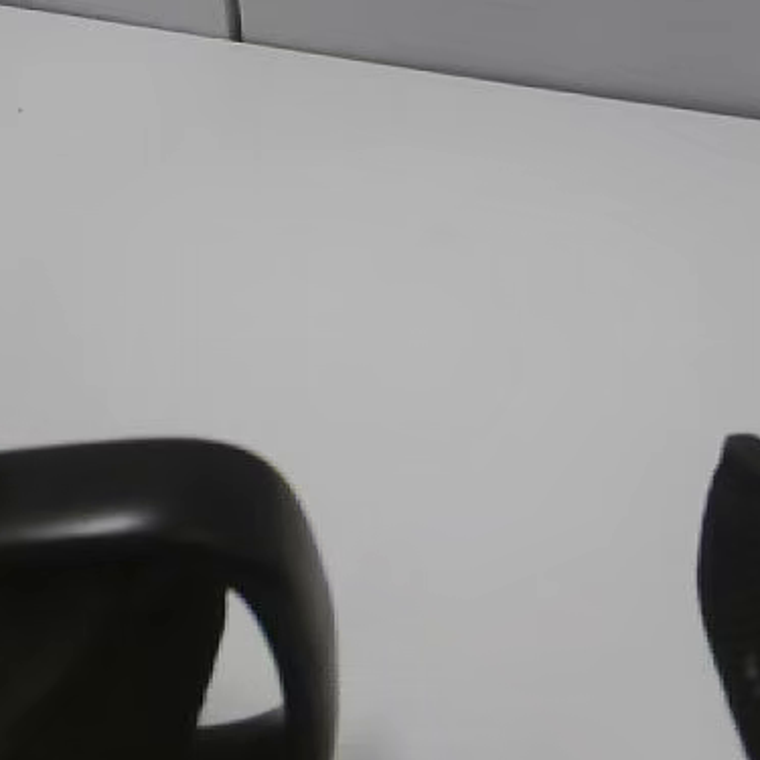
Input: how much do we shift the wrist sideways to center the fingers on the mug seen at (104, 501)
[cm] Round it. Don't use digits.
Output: Left: three centimetres.
